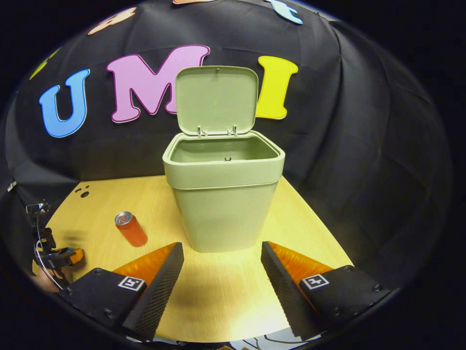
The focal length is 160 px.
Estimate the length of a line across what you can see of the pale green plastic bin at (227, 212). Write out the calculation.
True size ≈ 19.1 cm
Opposite edges: (162, 159), (284, 159)
Size in the image = 284 − 162 = 122 px
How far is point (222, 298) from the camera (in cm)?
25.4
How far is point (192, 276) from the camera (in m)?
0.309
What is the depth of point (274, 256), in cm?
11.0
